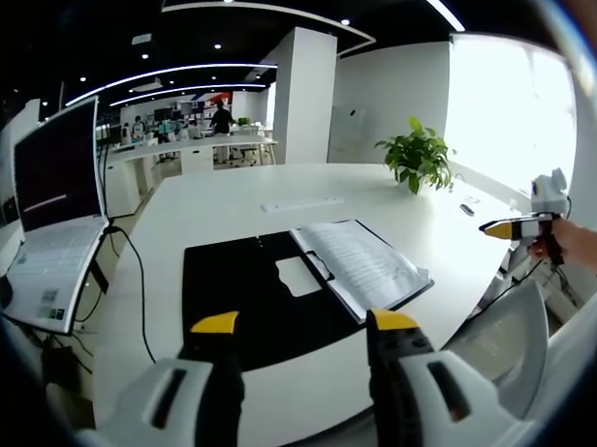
Can you tell if point column 171, row 317 is more than 10 centimetres away from the camera?
=> yes
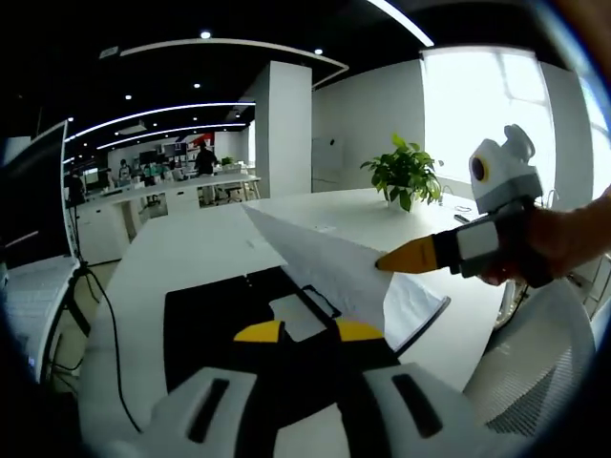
Can you tell if point column 310, row 70 is more than 600 centimetres away from the camera?
=> no
